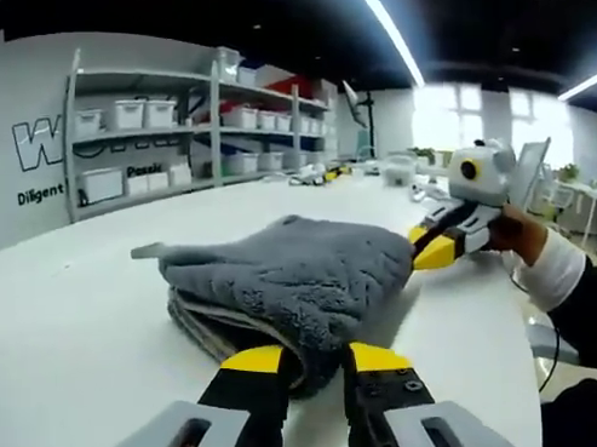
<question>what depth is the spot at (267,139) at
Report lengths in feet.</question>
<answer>12.8</answer>
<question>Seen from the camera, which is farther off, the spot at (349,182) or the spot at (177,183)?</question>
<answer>spot at (177,183)</answer>
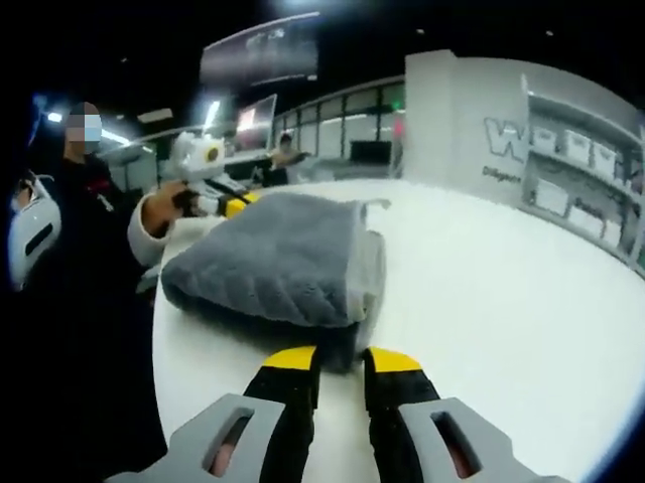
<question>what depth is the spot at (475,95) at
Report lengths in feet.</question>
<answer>5.5</answer>
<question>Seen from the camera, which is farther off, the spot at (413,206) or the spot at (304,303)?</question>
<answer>spot at (413,206)</answer>
